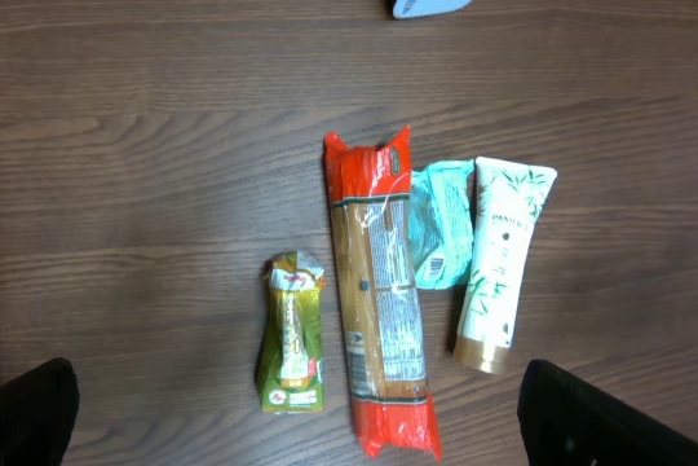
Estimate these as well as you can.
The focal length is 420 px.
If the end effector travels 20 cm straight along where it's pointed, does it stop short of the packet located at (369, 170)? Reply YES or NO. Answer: YES
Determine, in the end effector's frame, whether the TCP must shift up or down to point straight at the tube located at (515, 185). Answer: down
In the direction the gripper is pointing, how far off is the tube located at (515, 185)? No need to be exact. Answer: 32 cm
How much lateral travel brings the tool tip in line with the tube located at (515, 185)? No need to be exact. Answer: 22 cm to the right
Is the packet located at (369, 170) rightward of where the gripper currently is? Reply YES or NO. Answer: YES
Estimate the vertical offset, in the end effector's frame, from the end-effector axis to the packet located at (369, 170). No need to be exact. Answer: 4 cm down
